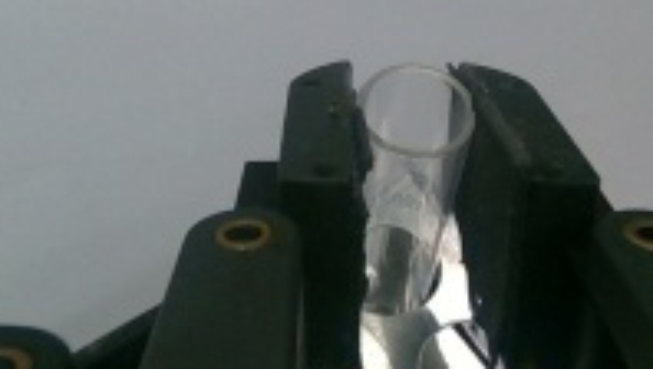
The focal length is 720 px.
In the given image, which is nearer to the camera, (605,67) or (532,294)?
(532,294)

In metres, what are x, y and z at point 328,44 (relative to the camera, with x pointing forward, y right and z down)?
(0.254, 0.001, -0.051)

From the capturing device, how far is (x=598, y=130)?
0.774 feet

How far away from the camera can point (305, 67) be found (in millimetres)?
248

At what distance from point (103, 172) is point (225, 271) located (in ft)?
0.532

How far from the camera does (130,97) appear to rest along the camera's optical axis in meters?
0.237

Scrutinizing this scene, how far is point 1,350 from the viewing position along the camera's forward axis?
64 mm

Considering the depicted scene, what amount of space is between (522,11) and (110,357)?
0.234 m

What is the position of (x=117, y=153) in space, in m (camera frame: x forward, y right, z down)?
(0.224, -0.065, -0.010)

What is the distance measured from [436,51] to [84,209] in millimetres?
131

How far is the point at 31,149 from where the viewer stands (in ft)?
0.731

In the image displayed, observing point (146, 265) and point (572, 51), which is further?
point (572, 51)

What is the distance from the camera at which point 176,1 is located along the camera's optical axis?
0.264 metres

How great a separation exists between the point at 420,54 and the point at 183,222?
10.5 cm

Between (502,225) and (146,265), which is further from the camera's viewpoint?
(146,265)

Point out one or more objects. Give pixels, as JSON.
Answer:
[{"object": "clear glass test tube", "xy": [413, 166]}]

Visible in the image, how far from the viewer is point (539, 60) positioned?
0.831ft

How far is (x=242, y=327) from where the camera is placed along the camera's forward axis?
0.061 meters
